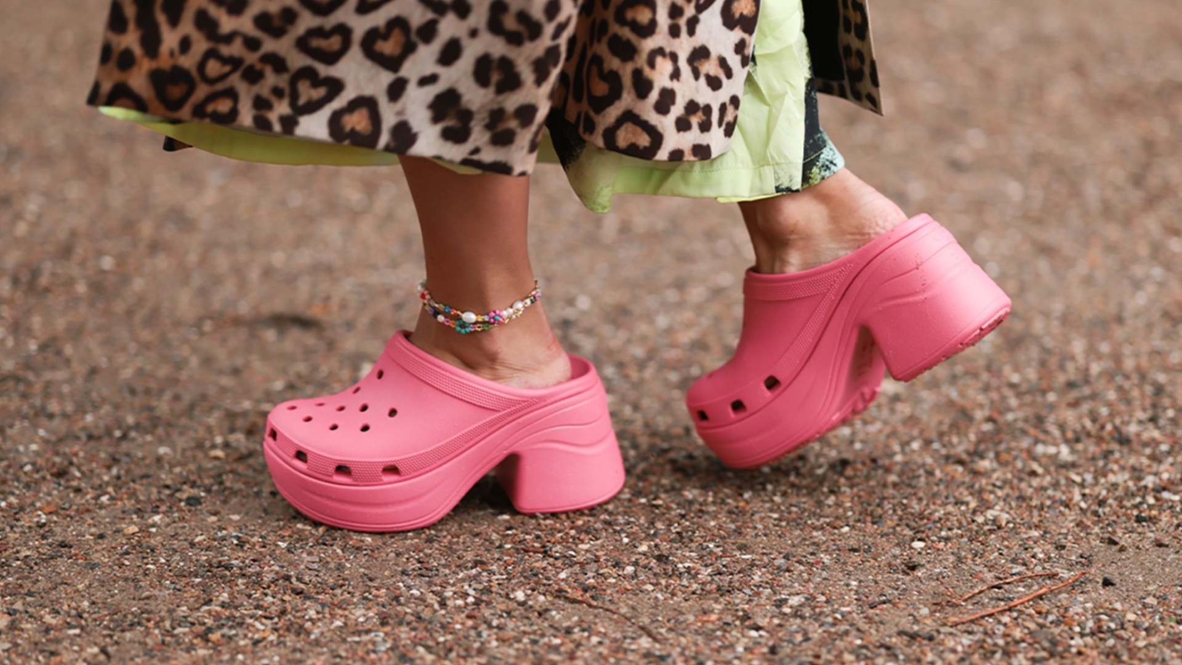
### real length of the pink clog located at (441, 443)?
Around 25.2 centimeters.

### What's the real length of the small twig on ground located at (1018, 601), longest dimension?
Around 10.2 centimeters.

### How far should the jaws open to grab the pink clog located at (441, 443)?
Around 11.5 centimeters.

### I'd like the distance from the camera to the pink clog located at (441, 443).
Around 123.0 centimeters.

### will need to grip the small twig on ground located at (1018, 601), how wide is it
Around 0.3 centimeters.

### How far is the small twig on ground located at (1018, 601) located from the pink clog located at (441, 443)?
Around 41.1 centimeters.

